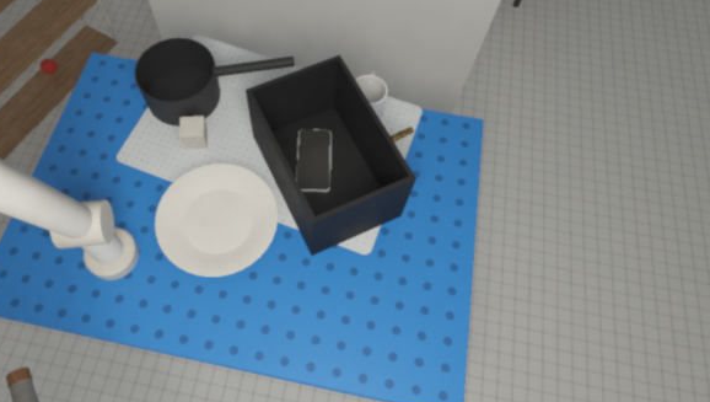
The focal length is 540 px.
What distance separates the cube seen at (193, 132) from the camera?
About 109.6cm
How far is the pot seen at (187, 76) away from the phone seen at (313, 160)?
About 36.5cm
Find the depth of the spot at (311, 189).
About 110.7cm
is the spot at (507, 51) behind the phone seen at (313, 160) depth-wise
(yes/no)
Yes
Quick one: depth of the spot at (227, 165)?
About 110.0cm
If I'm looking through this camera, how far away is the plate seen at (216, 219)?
About 107.0cm
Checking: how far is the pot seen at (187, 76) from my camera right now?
About 120.6cm
